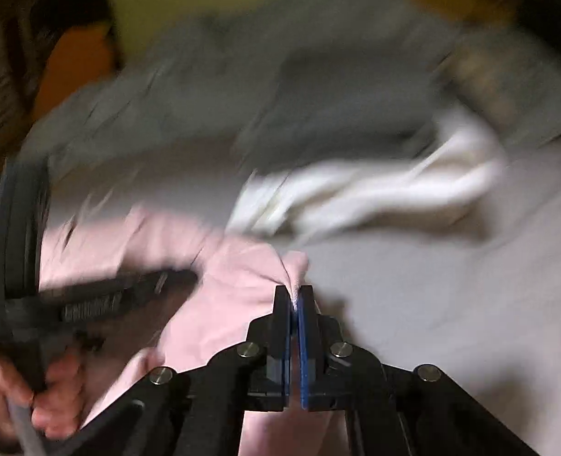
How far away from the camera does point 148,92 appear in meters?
0.561

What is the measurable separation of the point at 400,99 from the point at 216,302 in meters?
0.178

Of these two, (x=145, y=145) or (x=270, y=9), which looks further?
(x=270, y=9)

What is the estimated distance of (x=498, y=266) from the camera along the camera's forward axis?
0.144m

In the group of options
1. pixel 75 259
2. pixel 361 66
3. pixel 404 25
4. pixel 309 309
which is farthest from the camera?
pixel 404 25

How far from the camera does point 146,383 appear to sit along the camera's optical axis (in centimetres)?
6.3

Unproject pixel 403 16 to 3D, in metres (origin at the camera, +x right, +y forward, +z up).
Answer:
(0.244, 0.410, 0.425)

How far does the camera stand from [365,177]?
0.181 metres

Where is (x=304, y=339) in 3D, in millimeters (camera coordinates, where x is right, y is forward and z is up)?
(8, 87, -36)

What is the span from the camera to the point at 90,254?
0.903 ft

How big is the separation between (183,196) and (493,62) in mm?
469

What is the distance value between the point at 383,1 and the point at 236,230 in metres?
0.621

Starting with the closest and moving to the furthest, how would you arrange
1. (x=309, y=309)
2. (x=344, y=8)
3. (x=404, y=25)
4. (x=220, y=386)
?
(x=220, y=386) → (x=309, y=309) → (x=404, y=25) → (x=344, y=8)

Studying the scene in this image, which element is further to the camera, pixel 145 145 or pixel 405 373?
pixel 145 145

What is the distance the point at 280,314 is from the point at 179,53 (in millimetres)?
905

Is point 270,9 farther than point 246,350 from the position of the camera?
Yes

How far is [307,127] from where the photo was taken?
18.9 centimetres

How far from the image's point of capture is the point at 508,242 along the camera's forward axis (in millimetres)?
152

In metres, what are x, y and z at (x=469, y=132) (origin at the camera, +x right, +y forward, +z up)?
(0.114, 0.136, 0.057)

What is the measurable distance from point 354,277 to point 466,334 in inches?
3.23

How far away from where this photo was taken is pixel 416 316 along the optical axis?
0.473ft

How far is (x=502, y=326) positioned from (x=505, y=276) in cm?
3.8

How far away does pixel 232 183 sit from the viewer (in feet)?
1.086
